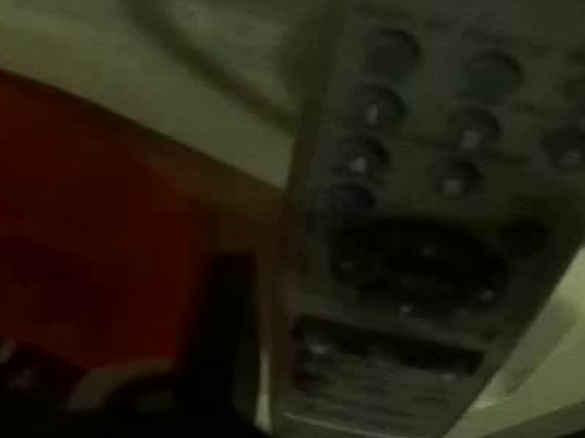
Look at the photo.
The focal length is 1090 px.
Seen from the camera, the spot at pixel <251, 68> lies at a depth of 18.1 centimeters.
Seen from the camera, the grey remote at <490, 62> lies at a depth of 13.5 centimeters.
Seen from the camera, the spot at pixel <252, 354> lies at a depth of 14.3 centimeters.
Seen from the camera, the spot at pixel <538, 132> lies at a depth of 14.3 centimeters.
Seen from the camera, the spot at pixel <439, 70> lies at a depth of 13.8 centimeters.
